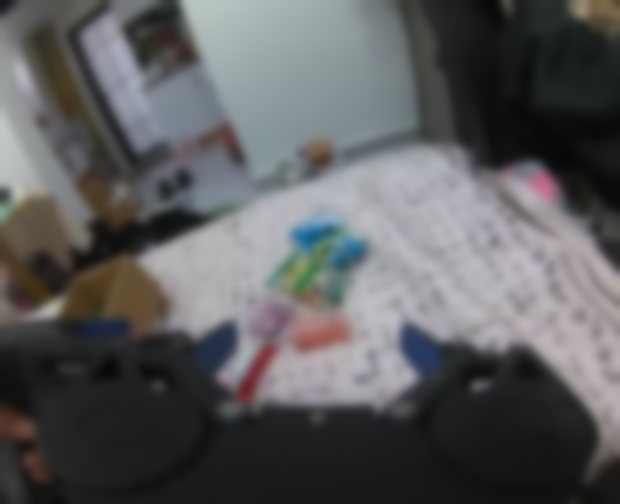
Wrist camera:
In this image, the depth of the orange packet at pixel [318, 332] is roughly 0.258 m.
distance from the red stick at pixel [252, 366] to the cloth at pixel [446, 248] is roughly 0.238 m
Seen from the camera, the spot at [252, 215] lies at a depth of 0.460 m.
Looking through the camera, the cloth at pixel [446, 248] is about 0.297 m away.
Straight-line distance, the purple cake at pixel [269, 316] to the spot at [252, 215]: 0.218 m.
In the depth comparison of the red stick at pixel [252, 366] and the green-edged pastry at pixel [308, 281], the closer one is the red stick.
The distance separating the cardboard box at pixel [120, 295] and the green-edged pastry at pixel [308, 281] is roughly 0.229 m.
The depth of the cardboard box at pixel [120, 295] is 0.287 m.
